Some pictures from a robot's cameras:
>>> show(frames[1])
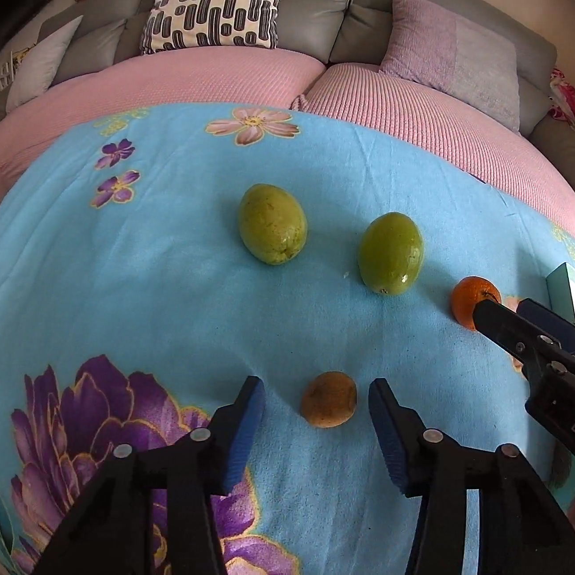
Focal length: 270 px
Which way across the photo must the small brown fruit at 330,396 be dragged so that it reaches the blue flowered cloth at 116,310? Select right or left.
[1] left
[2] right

1

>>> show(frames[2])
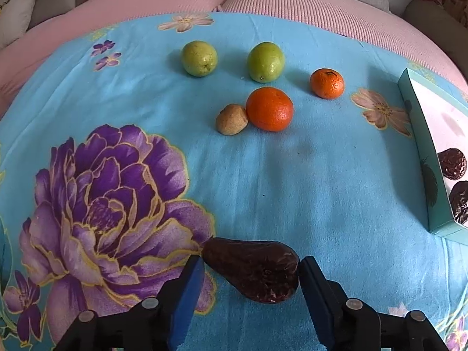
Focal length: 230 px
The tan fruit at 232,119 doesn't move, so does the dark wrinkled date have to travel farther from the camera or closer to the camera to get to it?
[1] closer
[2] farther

2

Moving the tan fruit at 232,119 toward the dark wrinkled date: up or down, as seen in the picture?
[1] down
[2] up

1

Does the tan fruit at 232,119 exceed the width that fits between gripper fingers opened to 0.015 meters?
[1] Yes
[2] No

1

